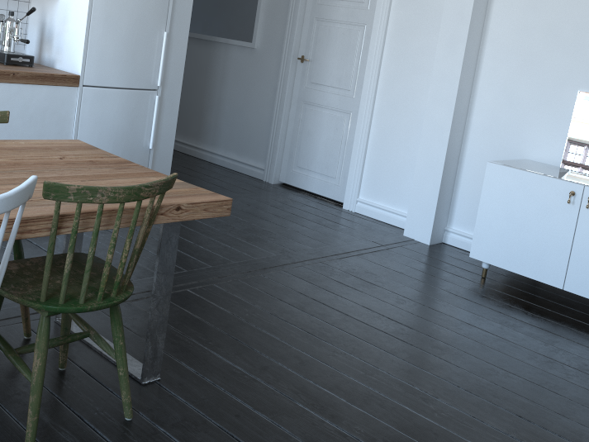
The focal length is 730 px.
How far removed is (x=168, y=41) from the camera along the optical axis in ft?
15.9

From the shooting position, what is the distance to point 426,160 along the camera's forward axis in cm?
517

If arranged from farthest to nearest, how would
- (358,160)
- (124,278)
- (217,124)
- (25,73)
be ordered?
1. (217,124)
2. (358,160)
3. (25,73)
4. (124,278)

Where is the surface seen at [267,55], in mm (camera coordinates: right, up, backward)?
(-243, 1470, -6371)

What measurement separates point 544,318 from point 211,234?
2.02 metres

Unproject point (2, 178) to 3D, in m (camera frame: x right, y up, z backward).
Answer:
(-0.95, 0.14, -2.37)

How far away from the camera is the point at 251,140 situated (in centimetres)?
659

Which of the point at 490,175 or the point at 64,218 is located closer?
the point at 64,218

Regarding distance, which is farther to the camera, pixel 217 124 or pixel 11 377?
pixel 217 124

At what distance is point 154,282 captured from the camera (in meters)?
2.61

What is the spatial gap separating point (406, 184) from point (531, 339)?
2014 mm

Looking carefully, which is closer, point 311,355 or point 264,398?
point 264,398

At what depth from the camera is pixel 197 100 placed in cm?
704

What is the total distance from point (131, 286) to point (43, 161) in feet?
2.20

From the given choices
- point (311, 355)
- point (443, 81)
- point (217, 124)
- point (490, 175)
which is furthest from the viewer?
point (217, 124)

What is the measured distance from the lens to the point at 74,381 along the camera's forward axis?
104 inches

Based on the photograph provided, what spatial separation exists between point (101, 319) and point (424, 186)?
2.76 metres

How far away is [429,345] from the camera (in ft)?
11.4

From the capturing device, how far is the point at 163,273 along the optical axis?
2621 mm

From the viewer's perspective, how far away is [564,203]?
419 centimetres

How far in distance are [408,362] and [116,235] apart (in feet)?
5.27

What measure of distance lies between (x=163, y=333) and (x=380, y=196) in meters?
3.26

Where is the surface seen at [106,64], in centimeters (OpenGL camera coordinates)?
(-117, 97, -444)
